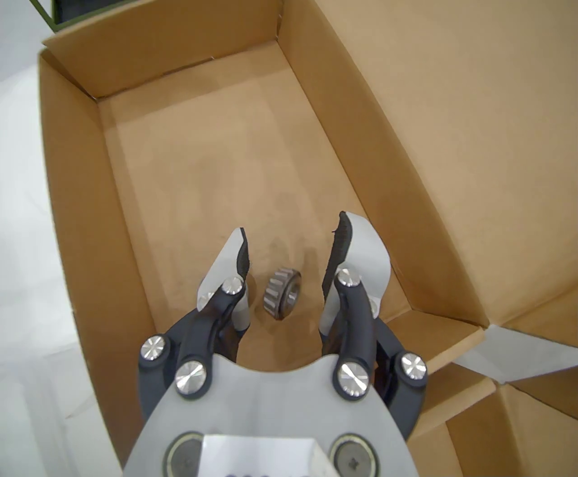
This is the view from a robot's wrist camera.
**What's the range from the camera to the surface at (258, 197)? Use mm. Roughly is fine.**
Approximately 185 millimetres.

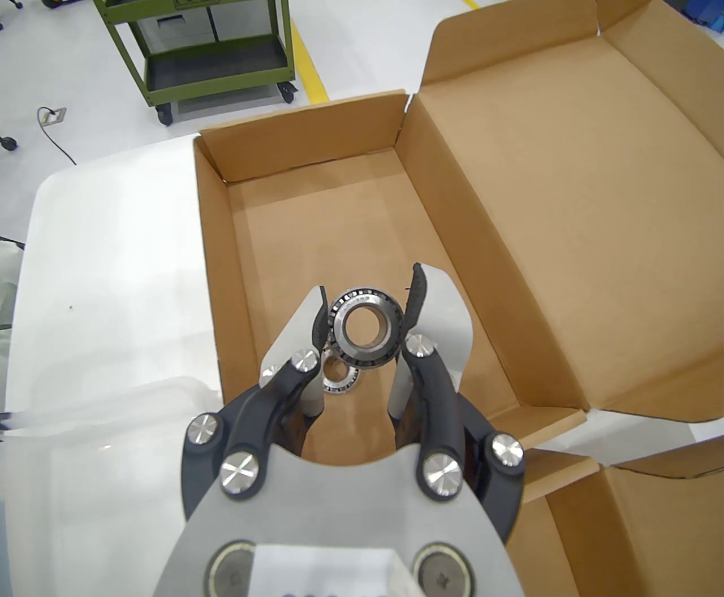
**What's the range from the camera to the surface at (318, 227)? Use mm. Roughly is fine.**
Approximately 270 millimetres.

